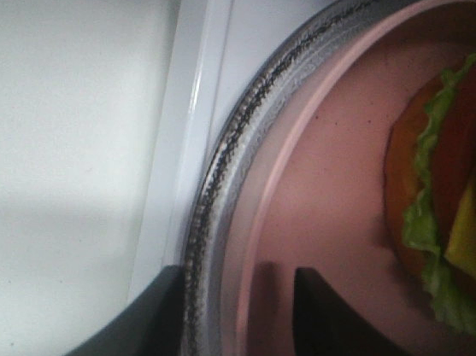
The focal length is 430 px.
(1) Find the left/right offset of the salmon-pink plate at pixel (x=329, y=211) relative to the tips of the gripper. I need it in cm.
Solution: 3.0 cm to the right
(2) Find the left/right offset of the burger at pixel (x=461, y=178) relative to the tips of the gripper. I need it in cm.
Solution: 6.6 cm to the right
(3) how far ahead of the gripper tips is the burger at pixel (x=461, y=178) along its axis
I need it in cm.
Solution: ~3.5 cm
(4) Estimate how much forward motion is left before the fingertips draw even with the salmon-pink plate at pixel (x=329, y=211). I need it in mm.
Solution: ~57 mm
